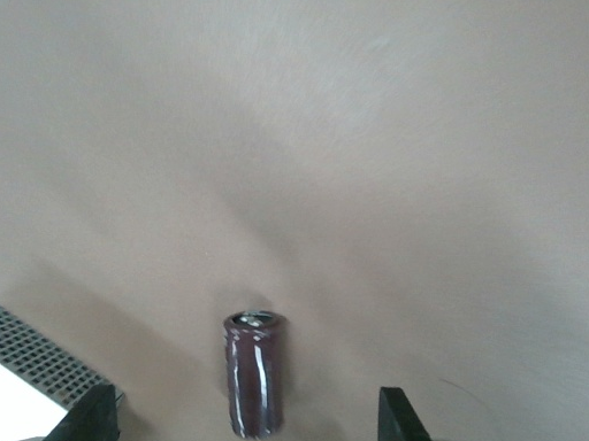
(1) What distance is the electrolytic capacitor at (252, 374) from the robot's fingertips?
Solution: 6.5 centimetres
